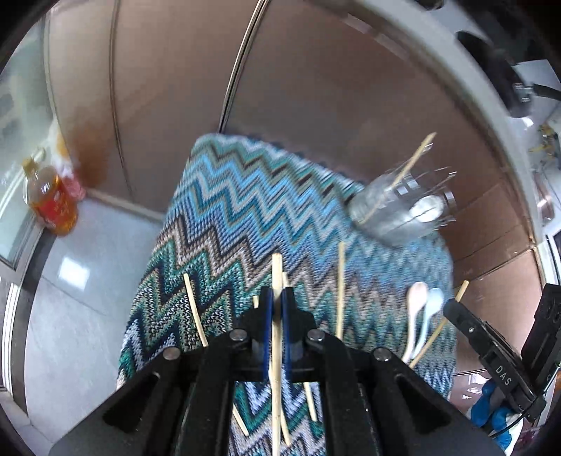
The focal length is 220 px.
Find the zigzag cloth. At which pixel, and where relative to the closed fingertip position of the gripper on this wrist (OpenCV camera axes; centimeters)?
(224, 225), offset (-6.4, -4.8, 12.7)

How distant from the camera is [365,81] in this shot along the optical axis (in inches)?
8.94

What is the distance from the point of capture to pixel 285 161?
0.350 metres

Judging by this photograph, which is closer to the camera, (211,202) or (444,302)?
(211,202)

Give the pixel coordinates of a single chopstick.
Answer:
[276, 281]

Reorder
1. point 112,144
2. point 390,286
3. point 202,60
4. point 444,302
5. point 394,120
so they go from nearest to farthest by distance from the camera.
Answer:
point 202,60
point 394,120
point 390,286
point 444,302
point 112,144

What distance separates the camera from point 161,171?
0.450m

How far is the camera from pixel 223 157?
30.2 centimetres

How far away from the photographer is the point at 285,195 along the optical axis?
31.6 cm

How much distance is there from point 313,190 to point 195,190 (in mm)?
186

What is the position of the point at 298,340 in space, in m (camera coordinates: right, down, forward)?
(0.008, 0.041, 0.077)

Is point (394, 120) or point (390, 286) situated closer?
point (394, 120)

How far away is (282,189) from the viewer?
31.9cm

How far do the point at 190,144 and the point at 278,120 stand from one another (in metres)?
0.186

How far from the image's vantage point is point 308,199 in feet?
1.081

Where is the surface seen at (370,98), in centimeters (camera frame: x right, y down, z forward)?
(13.6, -20.3, 24.8)

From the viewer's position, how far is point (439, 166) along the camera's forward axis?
0.314m

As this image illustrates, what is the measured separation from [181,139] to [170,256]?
27.5 cm

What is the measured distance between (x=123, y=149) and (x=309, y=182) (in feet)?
1.455
